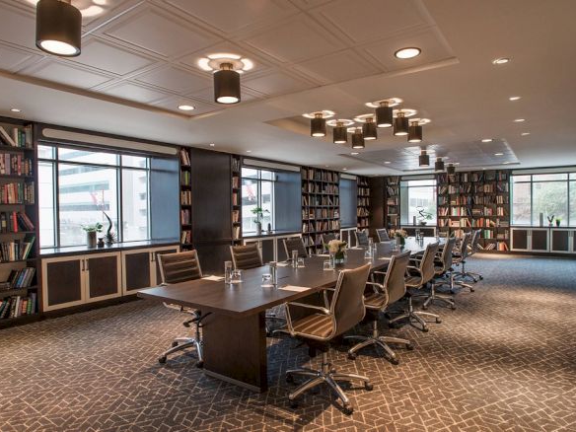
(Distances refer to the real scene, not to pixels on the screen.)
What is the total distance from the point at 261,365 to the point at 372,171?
9981 millimetres

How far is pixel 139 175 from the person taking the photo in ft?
24.4

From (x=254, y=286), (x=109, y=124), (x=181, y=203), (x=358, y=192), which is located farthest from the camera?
(x=358, y=192)

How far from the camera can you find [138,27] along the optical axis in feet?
8.79

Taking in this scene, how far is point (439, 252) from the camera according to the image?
7062mm

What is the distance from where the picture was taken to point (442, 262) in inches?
230

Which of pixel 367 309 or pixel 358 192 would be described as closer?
pixel 367 309

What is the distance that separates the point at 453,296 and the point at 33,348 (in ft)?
19.0

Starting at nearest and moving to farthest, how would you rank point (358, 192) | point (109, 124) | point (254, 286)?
point (254, 286) < point (109, 124) < point (358, 192)

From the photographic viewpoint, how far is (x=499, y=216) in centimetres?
1223

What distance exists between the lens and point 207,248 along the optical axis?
7.71 meters

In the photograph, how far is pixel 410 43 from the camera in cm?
288

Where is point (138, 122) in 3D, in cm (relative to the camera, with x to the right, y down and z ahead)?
(-203, -127, 544)

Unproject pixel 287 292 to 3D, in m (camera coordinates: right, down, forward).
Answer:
(0.00, 0.61, 3.17)

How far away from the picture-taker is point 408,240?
8.04m

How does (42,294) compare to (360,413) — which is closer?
(360,413)

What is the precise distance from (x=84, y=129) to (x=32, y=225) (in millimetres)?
1548

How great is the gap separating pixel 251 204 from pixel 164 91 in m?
5.75

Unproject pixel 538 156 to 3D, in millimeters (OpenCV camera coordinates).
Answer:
(5891, -1404, 9087)

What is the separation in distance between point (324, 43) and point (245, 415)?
273 centimetres

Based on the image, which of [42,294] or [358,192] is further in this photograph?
[358,192]

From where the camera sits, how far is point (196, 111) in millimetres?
4968

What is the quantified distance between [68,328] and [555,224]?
41.4ft
